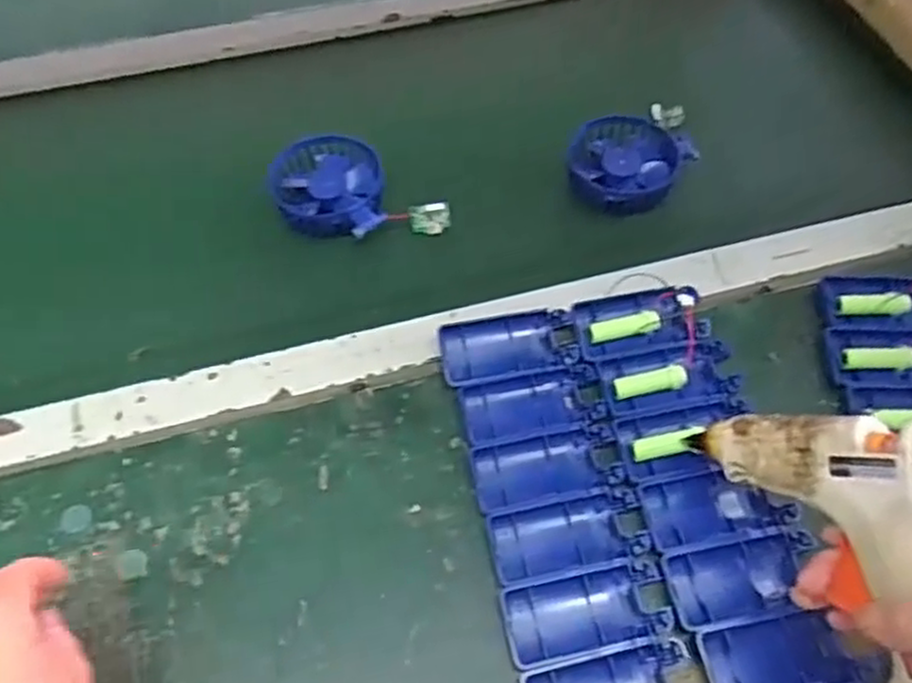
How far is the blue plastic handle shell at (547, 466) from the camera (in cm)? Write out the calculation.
Endpoints: (474, 485), (617, 450)
Physical span ≈ 9.5 cm
Span in the image = √((617 - 474)² + (485 - 450)²) = 147 px
Focal length ≈ 750 px
Distance from the camera = focal length · physical span / span in the image = 750 · 9.5 / 147 = 48.5 cm
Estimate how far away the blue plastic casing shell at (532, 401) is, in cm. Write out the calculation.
Endpoints: (463, 418), (600, 389)
Physical span ≈ 9.5 cm
Span in the image = √((600 - 463)² + (418 - 389)²) = 140 px
Distance from the camera = focal length · physical span / span in the image = 750 · 9.5 / 140 = 50.9 cm
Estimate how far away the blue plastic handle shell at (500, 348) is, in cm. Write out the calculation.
Endpoints: (441, 358), (575, 330)
Physical span ≈ 9.7 cm
Span in the image = √((575 - 441)² + (358 - 330)²) = 137 px
Distance from the camera = focal length · physical span / span in the image = 750 · 9.7 / 137 = 53.1 cm
